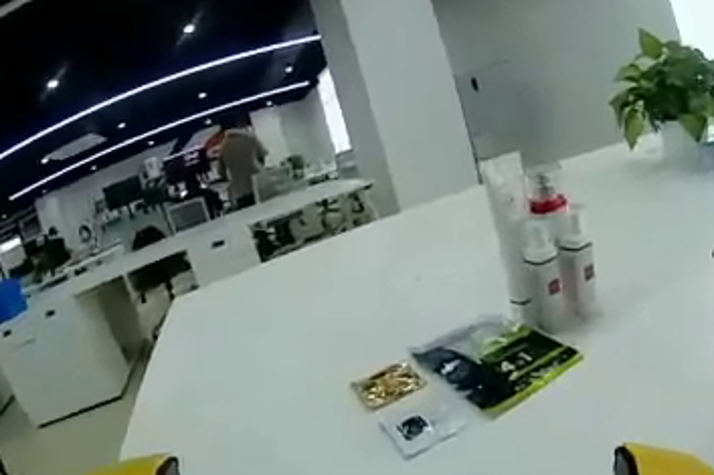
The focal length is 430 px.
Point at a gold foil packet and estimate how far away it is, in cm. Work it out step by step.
Position in the image: (395, 381)
Edge pixels: (361, 398), (415, 371)
Size in the image = √((415 - 361)² + (398 - 371)²) = 60 px
Physical size ≈ 6.2 cm
Depth = focal length × physical size / size in the image = 430 × 6.2 / 60 = 44.4 cm
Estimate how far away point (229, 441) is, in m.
0.38
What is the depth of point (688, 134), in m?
0.86
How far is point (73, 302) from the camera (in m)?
2.06
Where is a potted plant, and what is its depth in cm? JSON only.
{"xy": [674, 87], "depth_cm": 83.8}
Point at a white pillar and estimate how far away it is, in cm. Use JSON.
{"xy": [373, 7], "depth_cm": 259.4}
